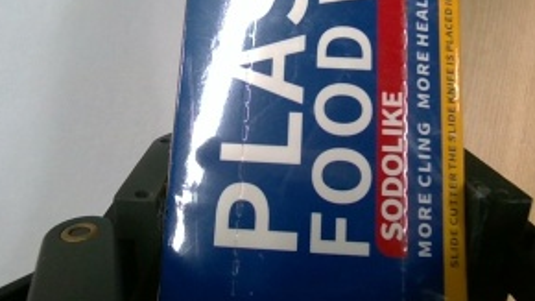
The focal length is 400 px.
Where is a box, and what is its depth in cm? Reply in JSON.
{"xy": [316, 266], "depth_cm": 7.2}
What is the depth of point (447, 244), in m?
0.072
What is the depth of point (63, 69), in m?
0.188
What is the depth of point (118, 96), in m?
0.187
